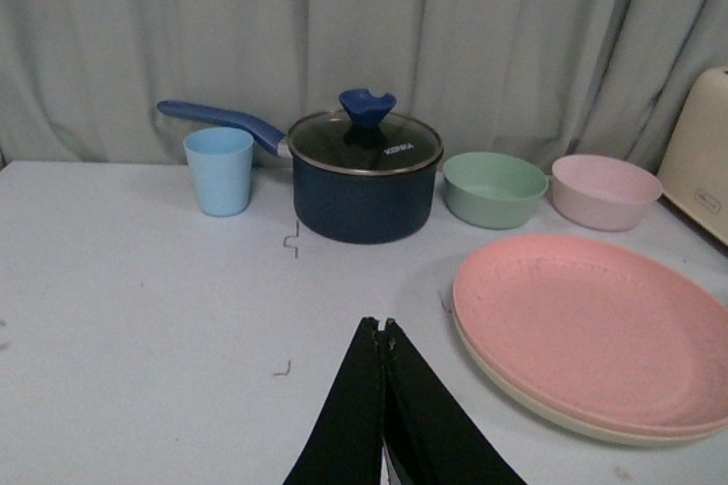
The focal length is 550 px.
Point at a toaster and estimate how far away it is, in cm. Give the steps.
Position in the image: (708, 164)
Endpoints: (706, 71), (706, 230)
Size in the image = 230 - 71 = 159 px
True size ~ 18.0 cm
Depth = focal length * true size / size in the image = 550 * 18.0 / 159 = 62.3 cm
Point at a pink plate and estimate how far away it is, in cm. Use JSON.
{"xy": [598, 336], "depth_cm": 45.6}
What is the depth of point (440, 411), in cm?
7.4
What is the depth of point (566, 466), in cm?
36.1
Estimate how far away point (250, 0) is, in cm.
59.3
